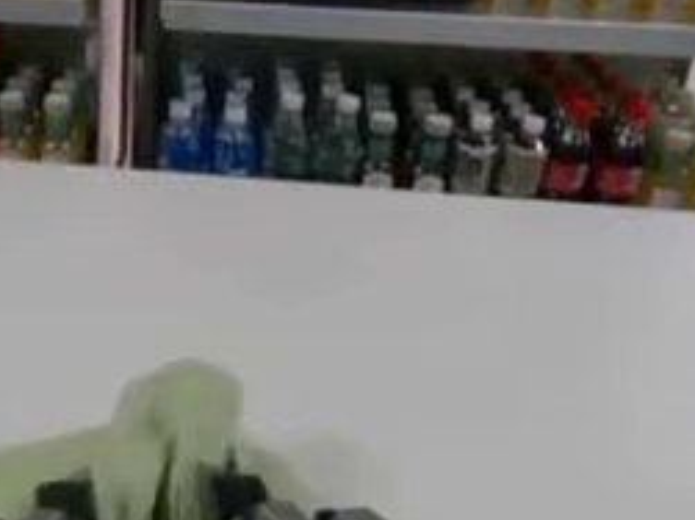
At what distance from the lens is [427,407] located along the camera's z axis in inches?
15.11

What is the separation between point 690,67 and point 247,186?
1.380 m

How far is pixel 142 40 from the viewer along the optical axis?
1.243m

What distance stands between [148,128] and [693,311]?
96.1 cm

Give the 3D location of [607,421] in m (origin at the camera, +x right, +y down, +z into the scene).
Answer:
(0.103, 0.067, 0.394)

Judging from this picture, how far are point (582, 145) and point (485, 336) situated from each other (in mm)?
1053

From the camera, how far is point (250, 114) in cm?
142.7

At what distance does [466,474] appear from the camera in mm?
349

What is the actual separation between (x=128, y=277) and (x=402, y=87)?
1185 millimetres

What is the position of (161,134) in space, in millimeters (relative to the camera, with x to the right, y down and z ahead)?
(-283, -191, 1393)

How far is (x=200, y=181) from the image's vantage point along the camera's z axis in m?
0.549

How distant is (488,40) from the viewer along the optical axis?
1357mm

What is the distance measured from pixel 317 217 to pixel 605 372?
0.589ft

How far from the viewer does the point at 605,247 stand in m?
0.542

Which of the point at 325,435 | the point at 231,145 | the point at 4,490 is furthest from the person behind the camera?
the point at 231,145

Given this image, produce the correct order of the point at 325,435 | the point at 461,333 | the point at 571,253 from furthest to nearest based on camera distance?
the point at 571,253
the point at 461,333
the point at 325,435

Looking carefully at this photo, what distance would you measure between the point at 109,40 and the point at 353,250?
801mm

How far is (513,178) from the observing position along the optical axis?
145.4cm

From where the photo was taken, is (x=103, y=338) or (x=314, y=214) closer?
(x=103, y=338)

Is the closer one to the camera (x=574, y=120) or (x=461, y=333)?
(x=461, y=333)

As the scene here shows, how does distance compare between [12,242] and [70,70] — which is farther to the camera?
[70,70]

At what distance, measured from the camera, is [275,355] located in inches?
15.76

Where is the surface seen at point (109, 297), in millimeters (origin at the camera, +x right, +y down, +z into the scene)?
(-112, 17, 421)
